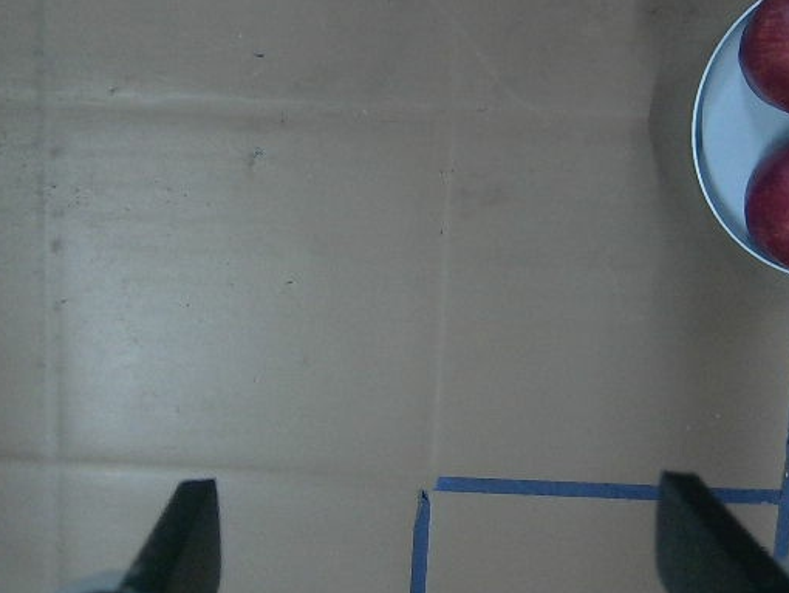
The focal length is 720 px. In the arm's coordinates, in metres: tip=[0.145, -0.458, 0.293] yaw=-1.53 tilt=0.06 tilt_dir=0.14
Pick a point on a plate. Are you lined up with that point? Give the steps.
Plate: pixel (737, 126)
Spot straight below the gripper: (407, 307)
Offset right in the picture ~ 0.202 m
Offset up in the picture ~ 0.108 m
Picture right, in the arm's axes = (cos(yaw), sin(yaw)) = (cos(-1.53), sin(-1.53)) = (0.041, -0.999)
Picture up, in the arm's axes = (-sin(yaw), cos(yaw)) = (0.999, 0.041)
Move = offset right * picture right + offset up * picture up = 0.202 * (0.041, -0.999) + 0.108 * (0.999, 0.041) = (0.116, -0.197) m
Goal = tip + move = (0.145, -0.458) + (0.116, -0.197) = (0.261, -0.655) m
Length of the move = sqrt(0.116**2 + (-0.197)**2) = 0.229 m
Lined up (within 0.02 m)? 0.229 >= 0.02, so no
